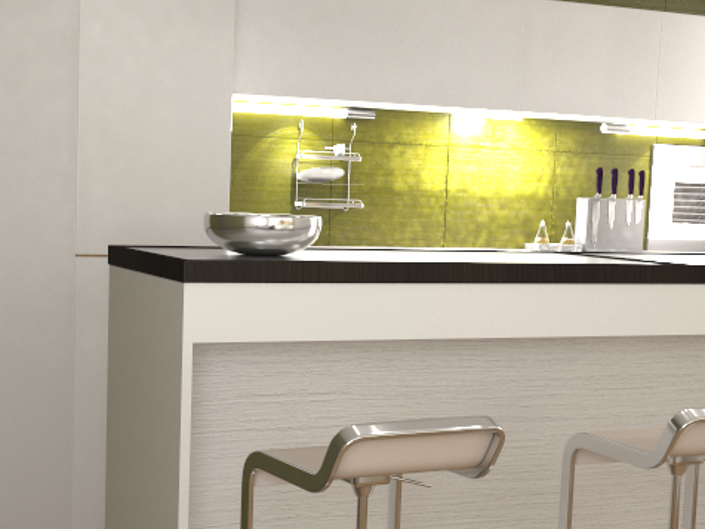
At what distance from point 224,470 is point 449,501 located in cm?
68

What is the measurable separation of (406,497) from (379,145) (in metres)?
2.02

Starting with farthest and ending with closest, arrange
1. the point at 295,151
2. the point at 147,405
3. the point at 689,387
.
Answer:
the point at 295,151, the point at 689,387, the point at 147,405

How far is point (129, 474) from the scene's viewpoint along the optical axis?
3450 millimetres

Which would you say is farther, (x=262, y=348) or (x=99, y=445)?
(x=99, y=445)

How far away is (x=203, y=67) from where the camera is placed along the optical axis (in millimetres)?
4446

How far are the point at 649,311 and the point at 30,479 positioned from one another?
2.06m

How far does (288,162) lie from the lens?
511 centimetres

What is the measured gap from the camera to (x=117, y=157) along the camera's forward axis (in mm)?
4335

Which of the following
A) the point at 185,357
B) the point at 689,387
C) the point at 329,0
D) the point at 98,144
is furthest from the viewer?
the point at 329,0

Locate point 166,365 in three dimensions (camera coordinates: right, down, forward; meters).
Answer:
(-0.45, 0.24, 3.16)

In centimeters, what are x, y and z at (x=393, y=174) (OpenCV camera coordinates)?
(16, -36, 531)

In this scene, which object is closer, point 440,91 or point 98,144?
point 98,144

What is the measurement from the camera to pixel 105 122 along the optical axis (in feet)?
14.1

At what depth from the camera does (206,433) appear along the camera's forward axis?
130 inches

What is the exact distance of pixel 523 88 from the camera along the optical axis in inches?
203

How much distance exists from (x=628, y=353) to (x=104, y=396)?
1722 millimetres

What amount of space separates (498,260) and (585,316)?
29 centimetres

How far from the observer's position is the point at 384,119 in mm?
5276

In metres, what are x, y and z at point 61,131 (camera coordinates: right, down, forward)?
(-0.94, -0.43, 4.25)

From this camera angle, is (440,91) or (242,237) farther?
(440,91)

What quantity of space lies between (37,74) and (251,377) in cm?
144

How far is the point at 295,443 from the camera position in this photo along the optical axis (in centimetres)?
342
